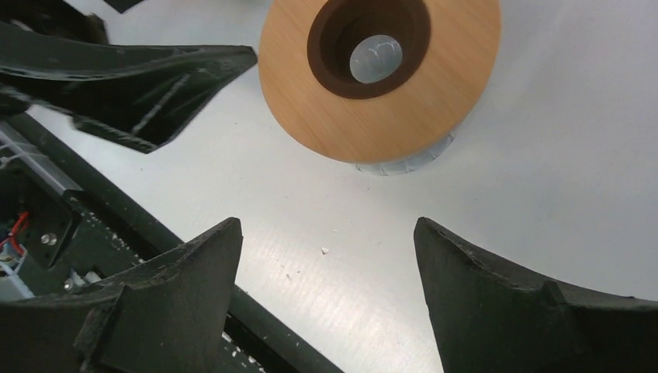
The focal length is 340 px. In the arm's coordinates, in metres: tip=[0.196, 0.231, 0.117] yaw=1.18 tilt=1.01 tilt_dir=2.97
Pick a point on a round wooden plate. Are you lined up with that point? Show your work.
Round wooden plate: at (364, 123)
Where the gripper would land, going straight down: (378, 220)
Offset right in the image ~ 0.014 m (as if seen from straight overhead; perspective puts the point's pixel left of the landing spot)
Offset up in the image ~ 0.048 m
Image right, in the arm's axes = (cos(yaw), sin(yaw)) = (cos(1.18), sin(1.18)) = (0.381, 0.925)
Image up, in the arm's axes = (-sin(yaw), cos(yaw)) = (-0.925, 0.381)
Move = offset right * image right + offset up * image up = 0.014 * (0.381, 0.925) + 0.048 * (-0.925, 0.381) = (-0.039, 0.031) m
New position = tip + move = (0.196, 0.231) + (-0.039, 0.031) = (0.157, 0.262) m
Distance to move = sqrt((-0.039)**2 + 0.031**2) = 0.050 m
Lined up (within 0.02 m)? 0.050 >= 0.02, so no
